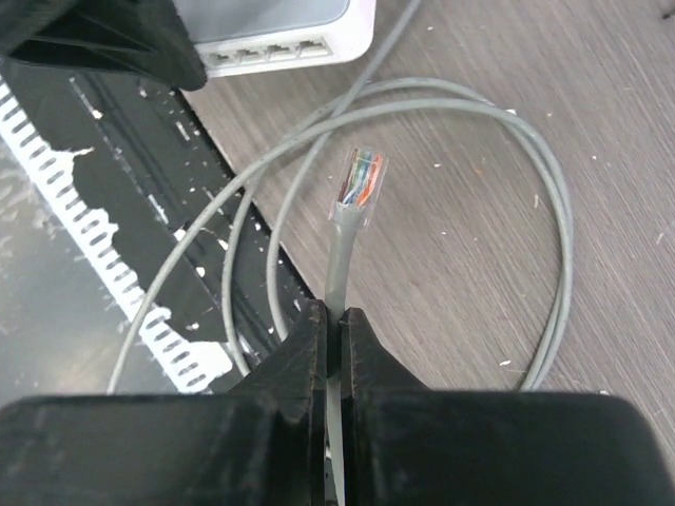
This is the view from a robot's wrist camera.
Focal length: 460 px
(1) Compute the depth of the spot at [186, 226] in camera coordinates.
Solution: about 345mm
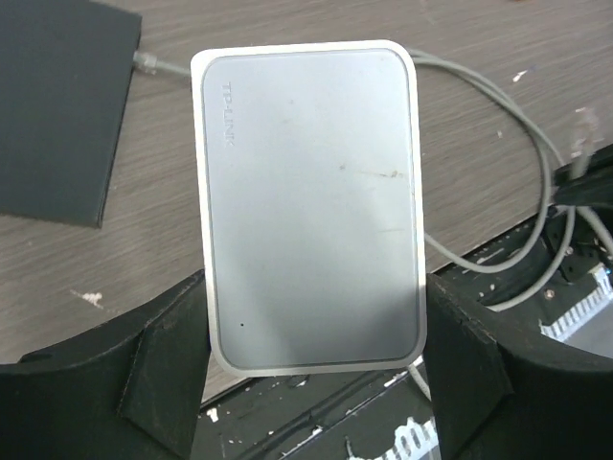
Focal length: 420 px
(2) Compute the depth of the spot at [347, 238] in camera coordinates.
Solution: about 128mm
